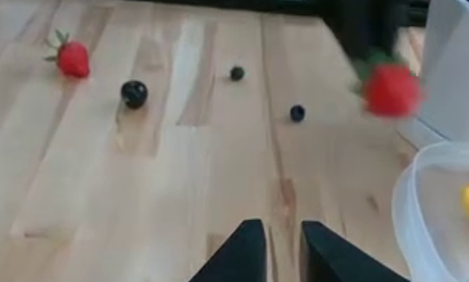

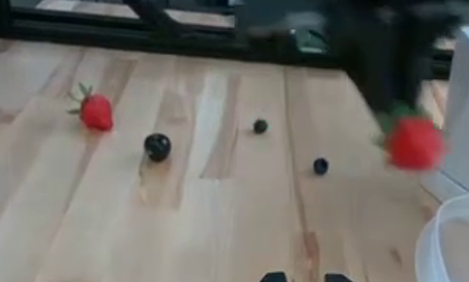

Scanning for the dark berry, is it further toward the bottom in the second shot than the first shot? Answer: yes
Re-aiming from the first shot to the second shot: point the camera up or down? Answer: up
